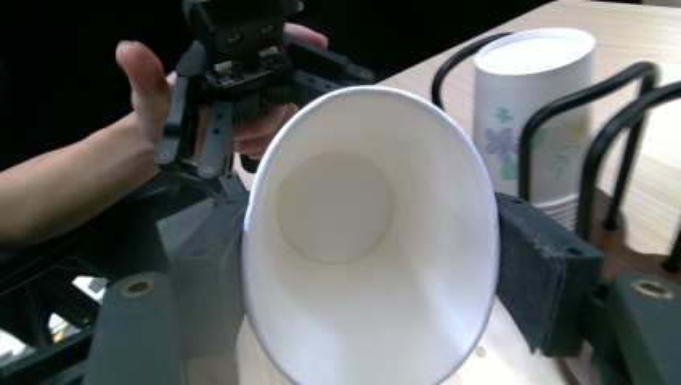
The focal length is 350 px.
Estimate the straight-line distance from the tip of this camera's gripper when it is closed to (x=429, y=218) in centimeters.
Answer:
2.2

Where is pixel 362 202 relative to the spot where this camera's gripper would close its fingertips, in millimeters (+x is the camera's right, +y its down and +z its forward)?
(0, -2, 33)

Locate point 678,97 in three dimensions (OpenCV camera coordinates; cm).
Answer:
(12.8, -3.6, 13.1)

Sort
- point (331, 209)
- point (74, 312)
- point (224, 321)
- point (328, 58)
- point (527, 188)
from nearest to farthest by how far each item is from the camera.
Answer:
point (224, 321) < point (331, 209) < point (527, 188) < point (328, 58) < point (74, 312)

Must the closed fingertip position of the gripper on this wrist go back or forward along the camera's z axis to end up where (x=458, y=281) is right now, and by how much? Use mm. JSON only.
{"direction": "back", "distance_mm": 18}

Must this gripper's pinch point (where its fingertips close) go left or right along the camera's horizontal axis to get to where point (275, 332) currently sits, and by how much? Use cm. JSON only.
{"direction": "left", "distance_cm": 2.4}

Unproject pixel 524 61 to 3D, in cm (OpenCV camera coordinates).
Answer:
(9.2, -6.5, 17.2)

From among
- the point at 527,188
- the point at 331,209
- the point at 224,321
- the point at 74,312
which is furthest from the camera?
the point at 74,312

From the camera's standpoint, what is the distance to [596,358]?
2.55 inches

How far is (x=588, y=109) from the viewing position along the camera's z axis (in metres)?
0.18

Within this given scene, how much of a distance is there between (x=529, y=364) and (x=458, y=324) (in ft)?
0.46

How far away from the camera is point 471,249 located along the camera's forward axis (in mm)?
93

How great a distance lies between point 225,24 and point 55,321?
1.62 m

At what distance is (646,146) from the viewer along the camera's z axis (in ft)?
0.91

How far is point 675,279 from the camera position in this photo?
0.19 m

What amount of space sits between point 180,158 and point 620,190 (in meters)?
0.25

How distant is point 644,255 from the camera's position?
20.3cm

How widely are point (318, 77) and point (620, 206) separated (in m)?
0.20

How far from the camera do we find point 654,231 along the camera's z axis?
0.22 meters

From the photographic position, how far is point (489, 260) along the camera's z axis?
0.284 ft

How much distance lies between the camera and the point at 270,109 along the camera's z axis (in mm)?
216

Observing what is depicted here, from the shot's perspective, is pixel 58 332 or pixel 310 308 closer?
pixel 310 308

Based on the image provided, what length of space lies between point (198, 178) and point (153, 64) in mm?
87

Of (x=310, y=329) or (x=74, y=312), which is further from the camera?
(x=74, y=312)

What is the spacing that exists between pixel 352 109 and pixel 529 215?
50mm

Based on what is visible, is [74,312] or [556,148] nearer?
[556,148]

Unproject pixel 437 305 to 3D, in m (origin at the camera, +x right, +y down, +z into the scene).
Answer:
(0.027, 0.031, 0.096)
